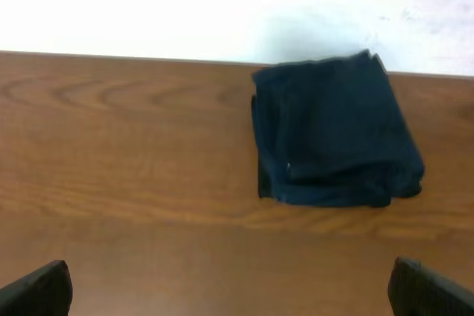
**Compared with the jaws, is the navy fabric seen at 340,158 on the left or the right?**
right

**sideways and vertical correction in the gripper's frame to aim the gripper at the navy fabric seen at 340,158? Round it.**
right 17 cm; down 12 cm

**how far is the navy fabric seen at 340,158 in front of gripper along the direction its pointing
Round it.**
around 39 cm

